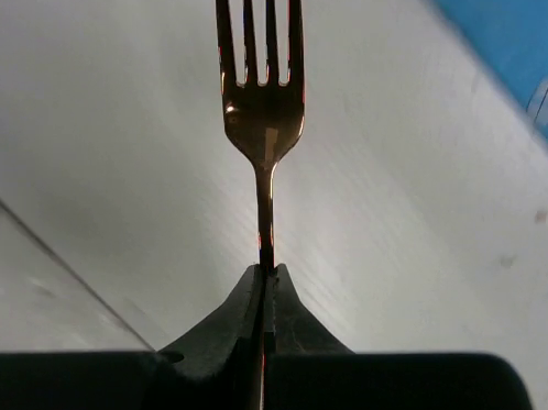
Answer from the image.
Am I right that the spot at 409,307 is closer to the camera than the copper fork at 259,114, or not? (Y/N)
N.

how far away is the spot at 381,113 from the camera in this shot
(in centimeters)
Approx. 19.3 cm.

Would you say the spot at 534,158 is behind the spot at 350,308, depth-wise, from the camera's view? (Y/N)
N.

